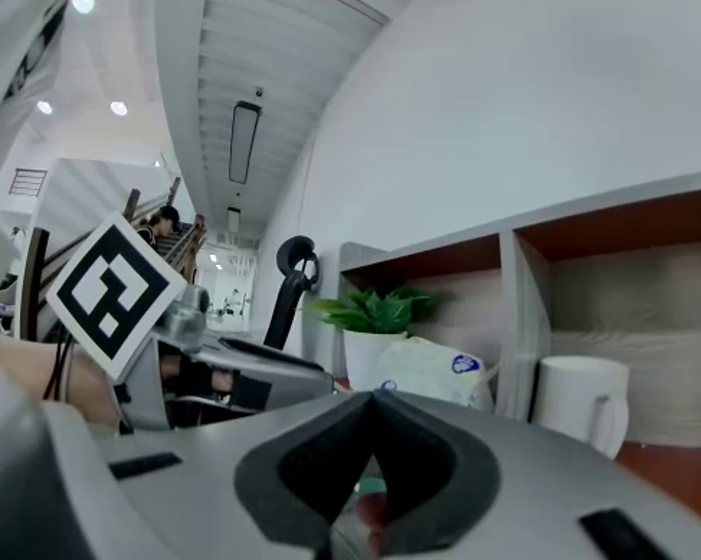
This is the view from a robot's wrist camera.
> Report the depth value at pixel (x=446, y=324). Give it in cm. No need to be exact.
About 34 centimetres.
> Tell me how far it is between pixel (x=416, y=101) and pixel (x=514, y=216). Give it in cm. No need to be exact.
About 56 centimetres.
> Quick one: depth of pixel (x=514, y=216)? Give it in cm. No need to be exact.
About 14 centimetres.
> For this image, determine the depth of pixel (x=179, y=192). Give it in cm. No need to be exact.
About 491 centimetres.
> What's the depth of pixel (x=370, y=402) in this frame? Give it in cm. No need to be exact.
About 10 centimetres.
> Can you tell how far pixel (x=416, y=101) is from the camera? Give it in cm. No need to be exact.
About 48 centimetres.
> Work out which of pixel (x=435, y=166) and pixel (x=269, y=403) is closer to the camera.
Pixel (x=269, y=403).
